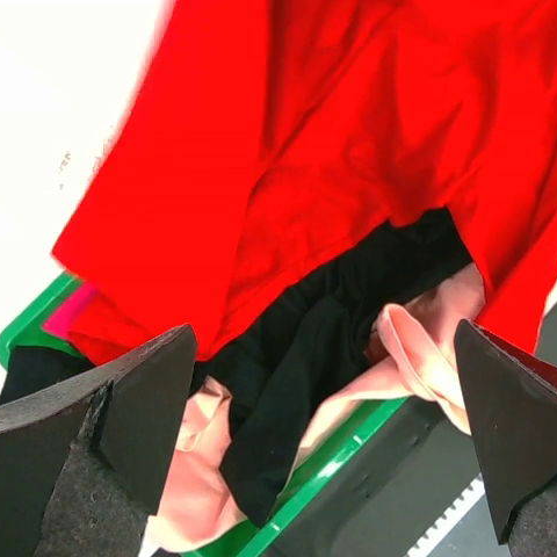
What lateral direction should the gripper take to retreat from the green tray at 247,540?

Right.

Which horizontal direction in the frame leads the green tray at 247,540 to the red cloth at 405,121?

Right.

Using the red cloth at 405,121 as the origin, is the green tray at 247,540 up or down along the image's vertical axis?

Down.

